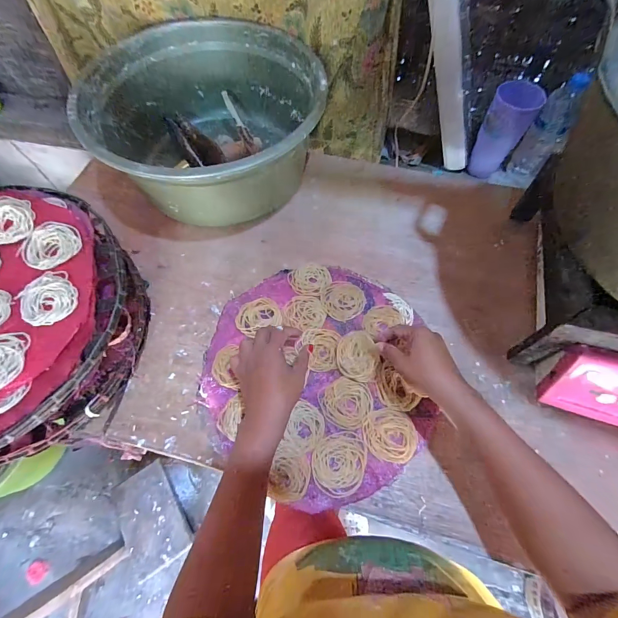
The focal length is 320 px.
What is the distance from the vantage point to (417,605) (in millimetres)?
285

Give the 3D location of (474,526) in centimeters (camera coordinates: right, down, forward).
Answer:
(20.9, 27.5, 40.9)

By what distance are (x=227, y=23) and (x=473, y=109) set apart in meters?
0.548

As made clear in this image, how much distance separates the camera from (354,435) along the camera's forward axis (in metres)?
0.444

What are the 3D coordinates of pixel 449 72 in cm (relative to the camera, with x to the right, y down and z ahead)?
(26.4, -44.4, 60.9)

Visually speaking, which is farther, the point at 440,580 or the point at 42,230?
the point at 42,230

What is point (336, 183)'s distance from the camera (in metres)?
0.690

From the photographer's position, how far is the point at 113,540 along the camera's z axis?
4.061ft

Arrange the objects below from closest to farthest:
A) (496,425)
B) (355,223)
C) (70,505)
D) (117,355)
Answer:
(496,425) → (117,355) → (355,223) → (70,505)

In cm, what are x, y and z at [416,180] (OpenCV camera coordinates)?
(22.8, -27.4, 68.9)

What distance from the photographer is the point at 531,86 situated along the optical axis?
64.4cm

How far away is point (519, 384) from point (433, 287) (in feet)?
0.643

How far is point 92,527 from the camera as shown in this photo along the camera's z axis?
1.220 m

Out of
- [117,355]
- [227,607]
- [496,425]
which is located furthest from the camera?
[117,355]

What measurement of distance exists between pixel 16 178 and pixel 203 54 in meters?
0.927

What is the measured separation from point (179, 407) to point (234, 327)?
143mm

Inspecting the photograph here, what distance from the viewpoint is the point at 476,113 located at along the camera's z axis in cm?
73.0

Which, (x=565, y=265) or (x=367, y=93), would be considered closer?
(x=565, y=265)

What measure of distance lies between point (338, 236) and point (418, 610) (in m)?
0.521

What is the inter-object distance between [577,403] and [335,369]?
0.327 metres

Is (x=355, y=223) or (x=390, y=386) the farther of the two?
(x=355, y=223)

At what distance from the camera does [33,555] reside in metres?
1.183

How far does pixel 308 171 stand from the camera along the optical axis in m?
0.707
